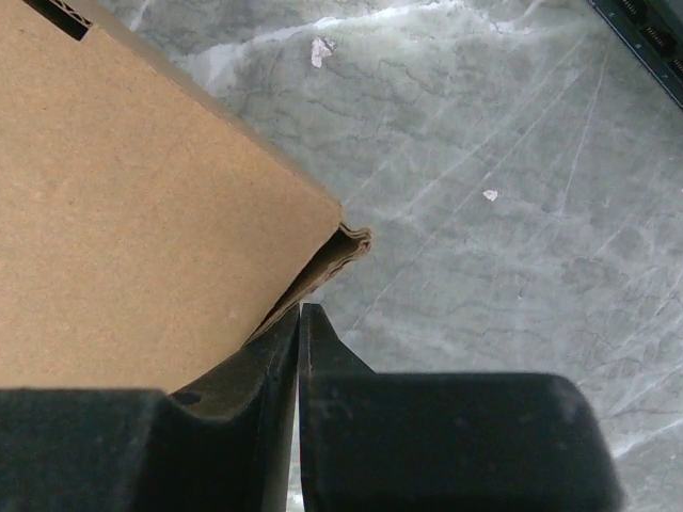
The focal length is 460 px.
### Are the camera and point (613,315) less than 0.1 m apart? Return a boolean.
False

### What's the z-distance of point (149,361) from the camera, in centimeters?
10.7 cm.

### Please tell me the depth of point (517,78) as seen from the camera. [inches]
6.2 in.

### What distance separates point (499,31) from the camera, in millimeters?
153 mm.

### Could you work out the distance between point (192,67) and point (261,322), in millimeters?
86 mm.

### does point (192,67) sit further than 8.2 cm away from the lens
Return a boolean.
True

